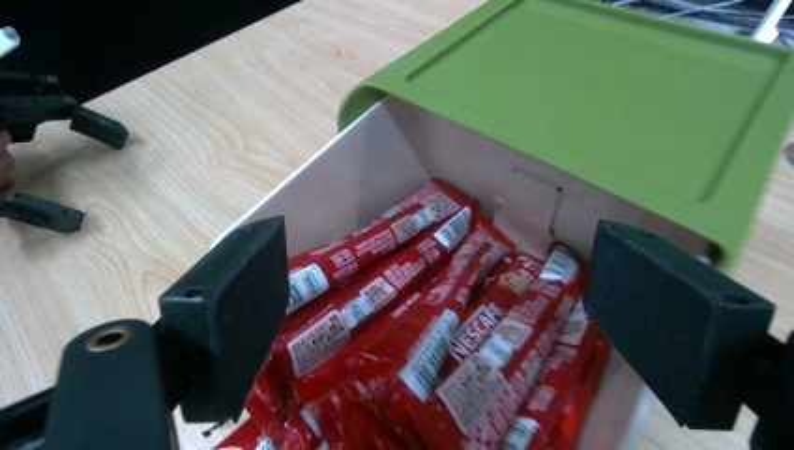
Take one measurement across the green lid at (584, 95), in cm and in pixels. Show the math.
Physical span ~ 13.7 cm
Opposite edges: (430, 41), (773, 162)
Span in the image = sqrt((773 - 430)**2 + (162 - 41)**2) = 364 px
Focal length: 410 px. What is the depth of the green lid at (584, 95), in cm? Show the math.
Depth = focal length * physical span / span in the image = 410 * 13.7 / 364 = 15.4 cm
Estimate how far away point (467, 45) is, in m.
0.19
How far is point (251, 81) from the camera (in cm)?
41.9
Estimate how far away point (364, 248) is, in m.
0.18
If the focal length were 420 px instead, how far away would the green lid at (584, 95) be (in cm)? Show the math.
Depth = focal length * physical span / span in the image = 420 * 13.7 / 364 = 15.8 cm
